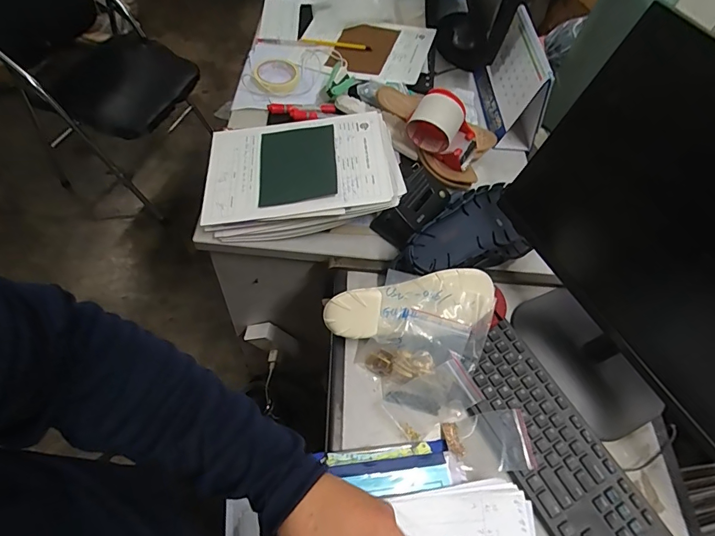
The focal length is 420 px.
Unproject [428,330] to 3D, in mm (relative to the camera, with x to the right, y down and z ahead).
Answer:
(93, 83, 561)

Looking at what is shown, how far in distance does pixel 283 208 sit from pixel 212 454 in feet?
1.327

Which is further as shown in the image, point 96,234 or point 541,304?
point 96,234

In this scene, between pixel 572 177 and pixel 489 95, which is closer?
pixel 572 177

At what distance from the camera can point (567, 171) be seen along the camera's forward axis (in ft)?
1.852

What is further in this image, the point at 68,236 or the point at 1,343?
the point at 68,236

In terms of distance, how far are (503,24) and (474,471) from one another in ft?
2.576

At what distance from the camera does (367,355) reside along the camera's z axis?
584 millimetres

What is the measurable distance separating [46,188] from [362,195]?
1.358 metres

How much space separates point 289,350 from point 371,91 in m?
0.613

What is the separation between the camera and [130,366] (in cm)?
29.9

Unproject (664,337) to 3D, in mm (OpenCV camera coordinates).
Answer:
(394, 90, 559)

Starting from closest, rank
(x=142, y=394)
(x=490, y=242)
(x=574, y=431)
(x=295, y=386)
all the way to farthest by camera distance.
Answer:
(x=142, y=394) < (x=574, y=431) < (x=490, y=242) < (x=295, y=386)

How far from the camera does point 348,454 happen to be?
1.697 ft

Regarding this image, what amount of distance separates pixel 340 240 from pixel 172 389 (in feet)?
1.406

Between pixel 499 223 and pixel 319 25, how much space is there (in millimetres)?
670

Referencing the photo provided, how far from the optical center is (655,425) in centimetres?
59.6

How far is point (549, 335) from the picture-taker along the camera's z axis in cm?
65.7

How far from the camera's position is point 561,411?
57.1 centimetres

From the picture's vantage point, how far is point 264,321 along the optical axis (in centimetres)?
93.5

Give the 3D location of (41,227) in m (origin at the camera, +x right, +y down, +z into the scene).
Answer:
(-1.074, -0.136, 1.361)

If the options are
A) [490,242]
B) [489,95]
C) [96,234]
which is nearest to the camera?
[490,242]

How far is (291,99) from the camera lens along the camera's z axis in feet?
2.839
